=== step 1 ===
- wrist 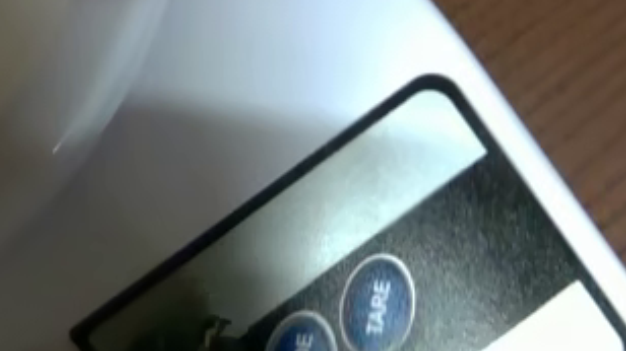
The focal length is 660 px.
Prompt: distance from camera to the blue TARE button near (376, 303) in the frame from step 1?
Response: About 4.0in

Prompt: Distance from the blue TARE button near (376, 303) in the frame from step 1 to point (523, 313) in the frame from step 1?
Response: About 0.9in

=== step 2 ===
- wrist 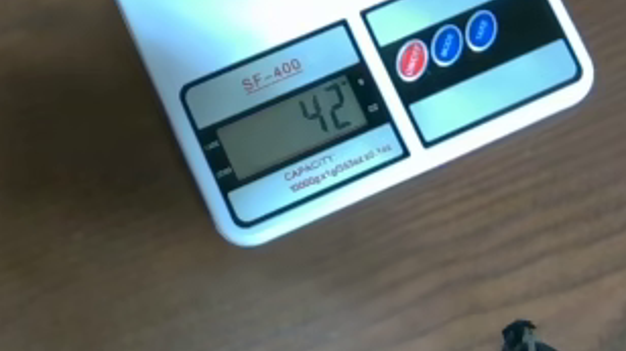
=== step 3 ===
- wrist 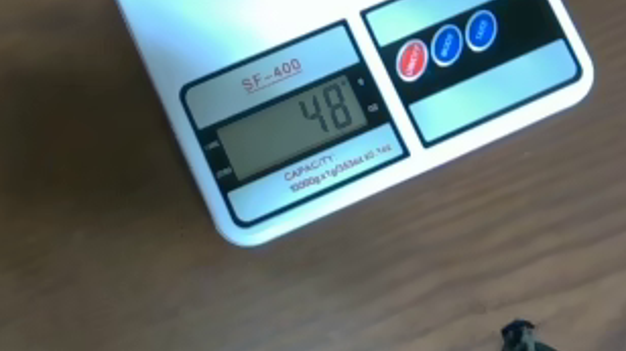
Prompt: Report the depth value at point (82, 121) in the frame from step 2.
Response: About 9.6in

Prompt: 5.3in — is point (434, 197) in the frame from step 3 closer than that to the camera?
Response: Nope

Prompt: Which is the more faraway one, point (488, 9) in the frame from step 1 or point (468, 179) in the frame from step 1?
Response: Point (488, 9) in the frame from step 1

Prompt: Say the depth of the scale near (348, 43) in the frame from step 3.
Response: About 9.6in

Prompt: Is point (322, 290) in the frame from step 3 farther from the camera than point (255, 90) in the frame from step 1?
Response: Yep

